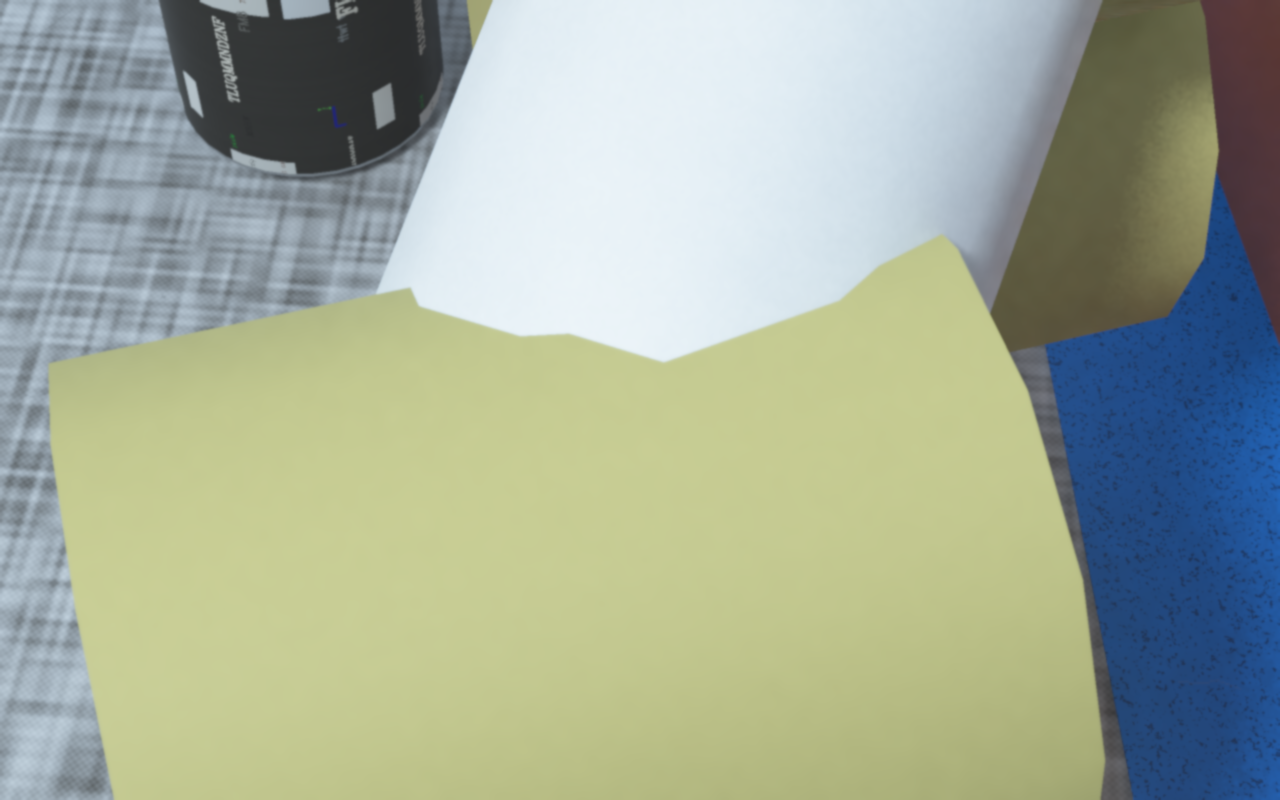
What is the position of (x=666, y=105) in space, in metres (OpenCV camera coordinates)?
(0.003, -0.030, 0.225)

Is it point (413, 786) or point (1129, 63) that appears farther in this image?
point (1129, 63)

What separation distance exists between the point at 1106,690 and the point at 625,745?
0.27 meters

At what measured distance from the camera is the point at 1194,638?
1.508 ft

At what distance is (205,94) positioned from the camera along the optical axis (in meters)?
0.52

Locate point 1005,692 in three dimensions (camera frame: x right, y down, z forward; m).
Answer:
(0.036, 0.029, 0.215)

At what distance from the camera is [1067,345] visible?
506 mm

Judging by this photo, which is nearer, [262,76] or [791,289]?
[791,289]

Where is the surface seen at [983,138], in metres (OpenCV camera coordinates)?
(0.037, -0.028, 0.235)

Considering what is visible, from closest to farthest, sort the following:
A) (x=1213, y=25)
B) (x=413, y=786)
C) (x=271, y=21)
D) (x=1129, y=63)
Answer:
1. (x=413, y=786)
2. (x=1129, y=63)
3. (x=271, y=21)
4. (x=1213, y=25)

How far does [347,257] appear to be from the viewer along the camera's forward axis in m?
0.52

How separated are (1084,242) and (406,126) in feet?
0.82

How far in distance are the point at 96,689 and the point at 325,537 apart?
0.082ft

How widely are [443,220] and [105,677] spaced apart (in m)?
0.06

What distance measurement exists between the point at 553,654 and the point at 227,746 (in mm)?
31

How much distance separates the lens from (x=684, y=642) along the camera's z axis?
8.18 inches

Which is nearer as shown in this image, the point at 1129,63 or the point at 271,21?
the point at 1129,63

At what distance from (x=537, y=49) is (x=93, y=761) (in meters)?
0.26

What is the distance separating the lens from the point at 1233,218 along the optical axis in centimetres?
53.0

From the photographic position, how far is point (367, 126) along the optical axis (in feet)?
1.72

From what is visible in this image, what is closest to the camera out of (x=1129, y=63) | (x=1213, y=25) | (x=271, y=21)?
(x=1129, y=63)

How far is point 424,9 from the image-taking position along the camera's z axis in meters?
0.52

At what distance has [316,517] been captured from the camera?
208 mm
